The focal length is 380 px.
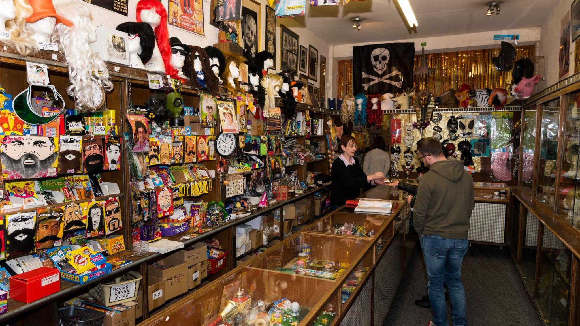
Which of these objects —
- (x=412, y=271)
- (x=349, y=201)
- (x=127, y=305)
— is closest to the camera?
(x=127, y=305)

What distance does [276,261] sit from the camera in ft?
7.89

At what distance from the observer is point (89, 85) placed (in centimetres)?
232

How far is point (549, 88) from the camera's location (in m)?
4.08

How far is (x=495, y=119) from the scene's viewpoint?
6320mm

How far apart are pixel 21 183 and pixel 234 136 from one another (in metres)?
1.98

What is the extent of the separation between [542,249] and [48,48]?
4.23m

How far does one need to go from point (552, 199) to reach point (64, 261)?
14.0ft

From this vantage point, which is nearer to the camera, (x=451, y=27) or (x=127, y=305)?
(x=127, y=305)

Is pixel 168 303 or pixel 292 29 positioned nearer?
pixel 168 303

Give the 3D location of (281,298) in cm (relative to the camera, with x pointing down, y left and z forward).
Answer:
(78, 5, 217)

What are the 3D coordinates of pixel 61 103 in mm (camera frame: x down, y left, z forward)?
(-390, 1500, 2477)

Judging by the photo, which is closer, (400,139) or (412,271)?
(412,271)

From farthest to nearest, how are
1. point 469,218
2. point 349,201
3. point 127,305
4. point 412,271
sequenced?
point 412,271 → point 349,201 → point 469,218 → point 127,305

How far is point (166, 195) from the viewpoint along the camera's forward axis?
10.3ft

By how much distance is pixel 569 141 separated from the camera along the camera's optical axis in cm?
334

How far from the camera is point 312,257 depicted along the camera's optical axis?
2711 mm

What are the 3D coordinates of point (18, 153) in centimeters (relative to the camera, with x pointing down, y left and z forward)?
(-5, 152, 210)

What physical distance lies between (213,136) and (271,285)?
6.03 ft

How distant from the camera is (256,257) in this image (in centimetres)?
227

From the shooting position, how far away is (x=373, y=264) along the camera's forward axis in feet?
9.30

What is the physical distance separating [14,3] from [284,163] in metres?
3.50

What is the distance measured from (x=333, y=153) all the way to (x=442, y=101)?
7.01 feet
